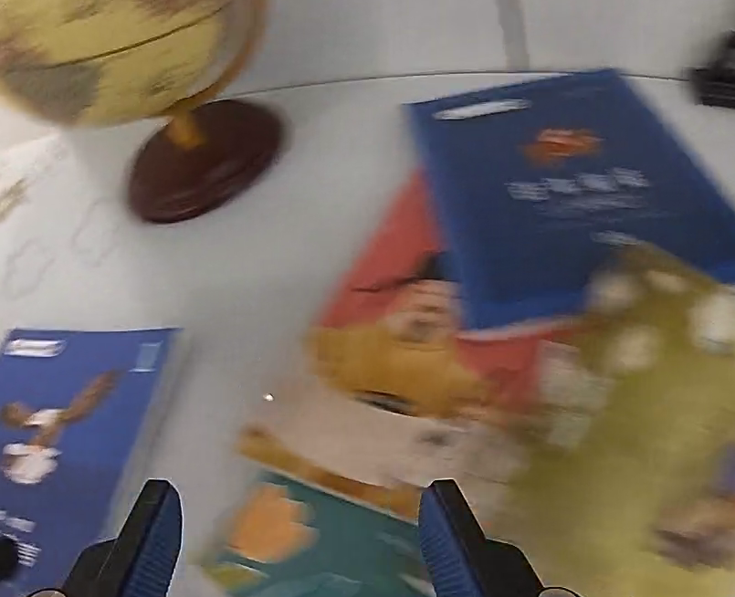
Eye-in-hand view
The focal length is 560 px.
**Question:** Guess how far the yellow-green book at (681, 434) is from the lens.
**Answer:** It's roughly 17.3 cm from the lens.

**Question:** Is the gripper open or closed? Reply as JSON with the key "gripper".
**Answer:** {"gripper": "open"}

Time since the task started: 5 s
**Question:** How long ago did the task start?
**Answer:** The task started 5 s ago.

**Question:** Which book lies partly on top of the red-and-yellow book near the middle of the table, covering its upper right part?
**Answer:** The blue book with the small orange picture lies partly on top of it.

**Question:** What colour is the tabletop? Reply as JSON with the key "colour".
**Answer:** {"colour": "white"}

